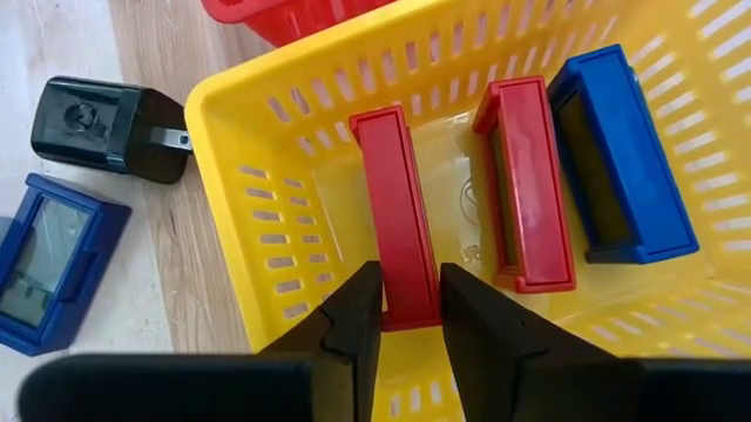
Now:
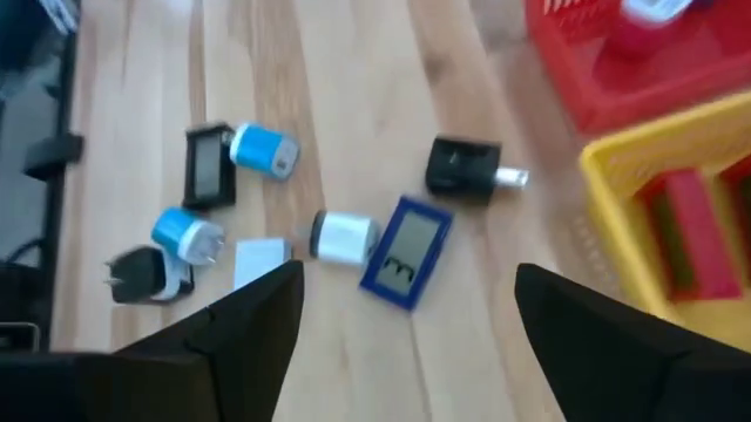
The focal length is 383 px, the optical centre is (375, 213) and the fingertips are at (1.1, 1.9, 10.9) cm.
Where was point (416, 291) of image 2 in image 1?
[51, 321]
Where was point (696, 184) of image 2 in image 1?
[398, 139]
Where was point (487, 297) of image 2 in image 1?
[170, 316]
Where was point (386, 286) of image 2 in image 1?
[13, 316]
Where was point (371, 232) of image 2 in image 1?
out of view
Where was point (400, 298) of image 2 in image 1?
[29, 333]
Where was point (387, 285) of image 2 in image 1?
[15, 314]
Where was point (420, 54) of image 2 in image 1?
out of view
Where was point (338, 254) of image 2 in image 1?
out of view
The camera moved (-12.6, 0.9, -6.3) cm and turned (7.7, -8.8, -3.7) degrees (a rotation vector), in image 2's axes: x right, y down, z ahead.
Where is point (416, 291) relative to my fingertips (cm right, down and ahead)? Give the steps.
Match in image 1: (51, 321)
Lens distortion: small
Without the rotation = (51, 321) rotated by (-7.7, 8.8, 3.7) degrees = (123, 345)
Shift in x = 123 − 416 = -293 px
Pixels from centre = 123 − 375 = -252 px
Depth = (focal length × move right − pixels from centre × move ahead) ÷ shift = (383 × (-12.6) − (-252) × (-6.3)) ÷ (-293) = (-4825.8 − 1587.6) ÷ (-293) = -6413.4 ÷ (-293) = 21.9 cm
Right of the camera = (x − centre x) × depth ÷ focal length = (416 − 375) × 21.9 ÷ 383 = 2.3 cm
Down from the camera = (y − centre y) × depth ÷ focal length = (291 − 213) × 21.9 ÷ 383 = 4.5 cm
Offset = (right, down, depth) − fingertips = (2.3, 4.5, 21.9) − (1.1, 1.9, 10.9) = (1.2, 2.6, 11.0) cm
If I closed now, would that point be between the fingertips? no
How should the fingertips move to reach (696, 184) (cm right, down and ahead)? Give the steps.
Match in image 1: (398, 139)
Lens distortion: small
Without the rotation = (398, 139) rotated by (-7.7, 8.8, 3.7) degrees = (460, 194)
Shift in x = 460 − 696 = -236 px
Pixels from centre = 460 − 375 = 85 px
Depth = (focal length × move right − pixels from centre × move ahead) ÷ shift = (383 × (-12.6) − 85 × (-6.3)) ÷ (-236) = (-4825.8 − (-535.5)) ÷ (-236) = -4290.3 ÷ (-236) = 18.2 cm
Right of the camera ≈ 15.5 cm
Down from the camera ≈ -1.4 cm
Offset = (right, down, depth) − fingertips = (15.5, -1.4, 18.2) − (1.1, 1.9, 10.9) = (14.4, -3.3, 7.3) cm
If I closed now, would that point be between the fingertips? no
